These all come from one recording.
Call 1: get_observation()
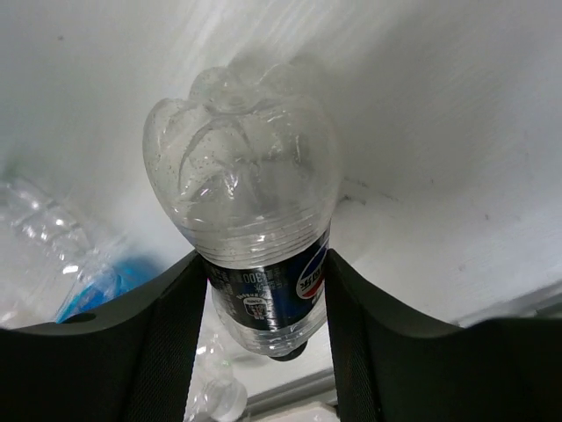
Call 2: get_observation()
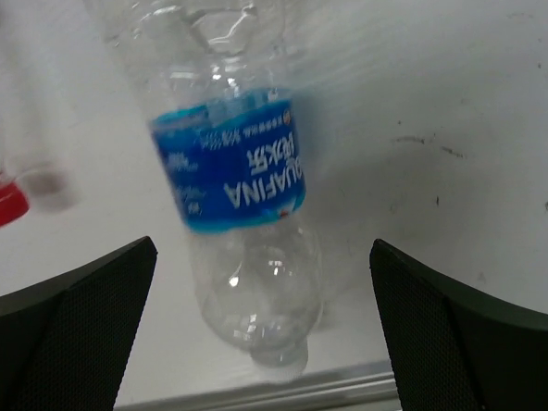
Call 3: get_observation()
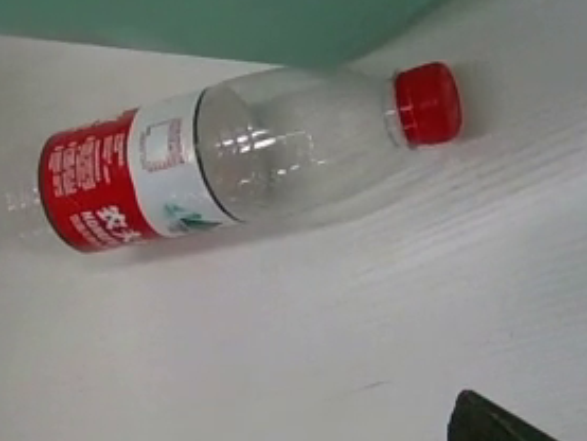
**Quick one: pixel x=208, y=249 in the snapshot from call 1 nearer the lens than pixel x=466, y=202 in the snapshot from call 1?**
yes

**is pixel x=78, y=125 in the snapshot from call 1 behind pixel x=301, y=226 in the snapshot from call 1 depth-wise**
yes

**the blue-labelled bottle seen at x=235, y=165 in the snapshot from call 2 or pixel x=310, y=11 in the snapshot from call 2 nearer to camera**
The blue-labelled bottle seen at x=235, y=165 in the snapshot from call 2 is closest.

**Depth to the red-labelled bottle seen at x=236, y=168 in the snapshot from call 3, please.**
The depth is 14.6in.

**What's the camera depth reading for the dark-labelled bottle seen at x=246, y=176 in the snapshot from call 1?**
Around 4.7in.

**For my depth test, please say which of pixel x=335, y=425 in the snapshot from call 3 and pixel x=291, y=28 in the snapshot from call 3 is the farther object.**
Pixel x=335, y=425 in the snapshot from call 3 sits farther back.

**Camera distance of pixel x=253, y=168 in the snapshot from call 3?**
The depth is 14.8in.

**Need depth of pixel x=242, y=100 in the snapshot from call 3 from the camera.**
About 15.2in.

